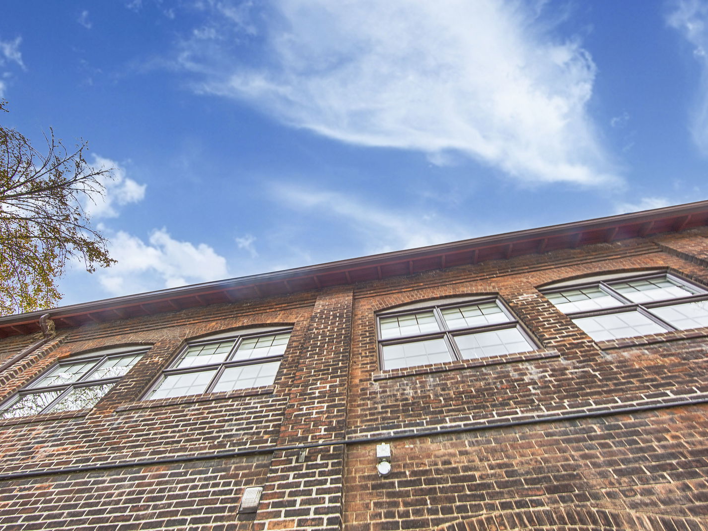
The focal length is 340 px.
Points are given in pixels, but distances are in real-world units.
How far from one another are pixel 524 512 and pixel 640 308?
15.2 ft

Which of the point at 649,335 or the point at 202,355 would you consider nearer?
the point at 649,335

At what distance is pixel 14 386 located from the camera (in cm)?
676

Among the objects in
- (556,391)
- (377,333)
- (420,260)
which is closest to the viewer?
(556,391)

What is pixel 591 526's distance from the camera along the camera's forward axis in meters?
2.93

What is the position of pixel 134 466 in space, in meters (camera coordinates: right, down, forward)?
(-2.77, 2.56, 4.39)

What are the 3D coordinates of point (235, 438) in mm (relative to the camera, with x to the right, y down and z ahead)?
(-1561, 2285, 4564)

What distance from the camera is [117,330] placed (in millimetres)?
8301

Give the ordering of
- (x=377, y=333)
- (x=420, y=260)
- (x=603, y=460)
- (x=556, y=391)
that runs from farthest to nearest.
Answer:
(x=420, y=260), (x=377, y=333), (x=556, y=391), (x=603, y=460)

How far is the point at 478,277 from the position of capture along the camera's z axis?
741cm

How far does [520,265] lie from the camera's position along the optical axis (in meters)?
7.49

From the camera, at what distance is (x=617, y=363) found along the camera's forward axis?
4.59m

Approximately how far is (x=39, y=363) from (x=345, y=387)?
7170 mm

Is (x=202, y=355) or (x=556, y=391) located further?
(x=202, y=355)

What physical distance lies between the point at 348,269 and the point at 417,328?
216 centimetres

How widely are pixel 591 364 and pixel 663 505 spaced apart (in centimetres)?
189

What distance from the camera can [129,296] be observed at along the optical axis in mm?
8456

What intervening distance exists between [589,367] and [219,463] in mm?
4953

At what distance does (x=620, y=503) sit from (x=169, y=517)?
4.45 metres

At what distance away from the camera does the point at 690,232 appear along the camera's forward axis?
7.43 meters

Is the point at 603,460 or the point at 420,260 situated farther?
the point at 420,260

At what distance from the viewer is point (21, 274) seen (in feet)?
27.5

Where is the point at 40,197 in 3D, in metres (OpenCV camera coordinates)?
(-6.77, -1.46, 7.53)
